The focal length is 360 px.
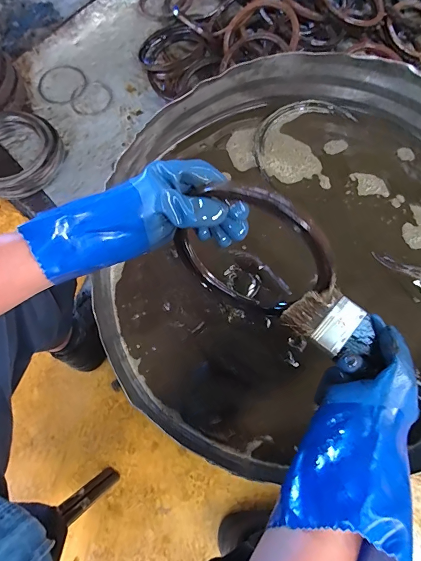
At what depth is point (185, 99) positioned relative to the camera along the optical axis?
1.671ft

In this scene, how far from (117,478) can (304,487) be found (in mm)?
547

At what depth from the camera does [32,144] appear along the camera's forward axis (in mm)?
887

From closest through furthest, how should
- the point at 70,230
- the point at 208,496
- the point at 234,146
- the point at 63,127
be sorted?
1. the point at 70,230
2. the point at 234,146
3. the point at 208,496
4. the point at 63,127

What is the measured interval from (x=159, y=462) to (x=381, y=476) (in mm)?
549

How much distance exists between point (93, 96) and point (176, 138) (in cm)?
52.2

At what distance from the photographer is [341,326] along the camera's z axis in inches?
14.66

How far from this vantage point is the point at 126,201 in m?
0.350

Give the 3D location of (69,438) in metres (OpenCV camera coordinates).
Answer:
(-0.291, 0.324, 0.744)

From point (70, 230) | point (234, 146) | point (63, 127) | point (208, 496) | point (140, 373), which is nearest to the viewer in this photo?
point (70, 230)

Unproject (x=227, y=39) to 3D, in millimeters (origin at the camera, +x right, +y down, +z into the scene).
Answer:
(40, -583, 884)

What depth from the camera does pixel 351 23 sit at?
89.8 cm

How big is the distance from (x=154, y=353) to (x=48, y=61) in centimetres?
89.4

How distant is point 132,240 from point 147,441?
1.703 feet

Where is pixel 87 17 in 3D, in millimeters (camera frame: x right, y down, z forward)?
(-330, -702, 970)

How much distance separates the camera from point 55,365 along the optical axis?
0.791 meters

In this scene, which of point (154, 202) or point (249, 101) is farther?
point (249, 101)

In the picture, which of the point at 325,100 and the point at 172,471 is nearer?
the point at 325,100

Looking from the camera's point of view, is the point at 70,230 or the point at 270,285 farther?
the point at 270,285

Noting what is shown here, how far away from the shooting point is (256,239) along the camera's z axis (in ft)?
1.778

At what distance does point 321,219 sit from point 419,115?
21.8 cm

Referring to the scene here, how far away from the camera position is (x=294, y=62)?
528 millimetres

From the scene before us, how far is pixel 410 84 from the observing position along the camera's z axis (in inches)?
20.46
